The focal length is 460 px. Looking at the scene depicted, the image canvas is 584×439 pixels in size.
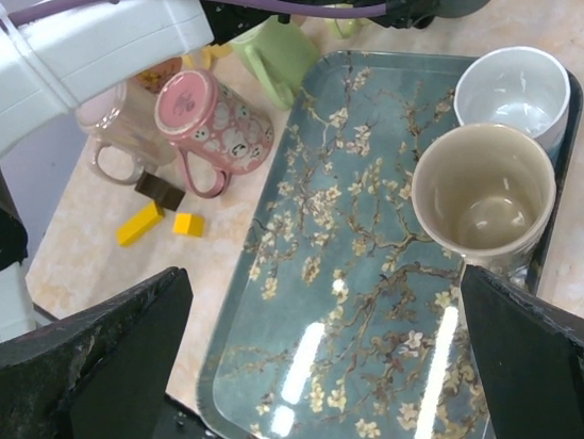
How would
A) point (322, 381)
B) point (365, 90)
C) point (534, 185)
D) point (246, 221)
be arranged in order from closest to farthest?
point (534, 185) → point (322, 381) → point (365, 90) → point (246, 221)

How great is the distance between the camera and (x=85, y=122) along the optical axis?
1.880ft

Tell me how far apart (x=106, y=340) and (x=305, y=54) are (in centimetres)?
50.5

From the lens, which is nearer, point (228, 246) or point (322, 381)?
point (322, 381)

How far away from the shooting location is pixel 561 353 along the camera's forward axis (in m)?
0.08

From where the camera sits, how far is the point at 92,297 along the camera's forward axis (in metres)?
0.67

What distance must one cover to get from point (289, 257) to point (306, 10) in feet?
0.89

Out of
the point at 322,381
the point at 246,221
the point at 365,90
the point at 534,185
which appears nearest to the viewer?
the point at 534,185

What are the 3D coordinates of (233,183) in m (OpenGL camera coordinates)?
(-0.072, 0.045, -0.593)

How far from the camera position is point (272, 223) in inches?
21.27

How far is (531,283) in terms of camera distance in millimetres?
379

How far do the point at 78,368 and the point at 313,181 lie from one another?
44.8cm

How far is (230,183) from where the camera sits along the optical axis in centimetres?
59.5

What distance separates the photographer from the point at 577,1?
43.1cm

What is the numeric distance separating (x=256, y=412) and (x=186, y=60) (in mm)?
495

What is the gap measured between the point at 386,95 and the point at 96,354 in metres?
0.47

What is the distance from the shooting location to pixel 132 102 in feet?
1.90

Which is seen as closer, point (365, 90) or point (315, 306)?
point (315, 306)

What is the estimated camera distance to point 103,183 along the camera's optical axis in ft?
2.37

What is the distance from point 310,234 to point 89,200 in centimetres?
39.2

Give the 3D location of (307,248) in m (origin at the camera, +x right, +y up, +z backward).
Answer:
(0.019, -0.032, -0.507)

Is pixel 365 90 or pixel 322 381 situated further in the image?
pixel 365 90

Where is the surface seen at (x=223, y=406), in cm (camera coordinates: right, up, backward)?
(-7.3, -20.3, -51.1)
